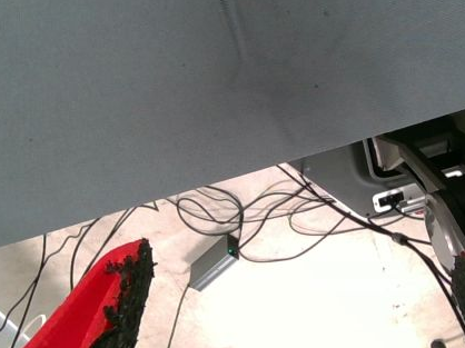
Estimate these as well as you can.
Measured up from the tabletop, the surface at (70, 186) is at 0 centimeters.
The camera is 21 centimeters above the tabletop.
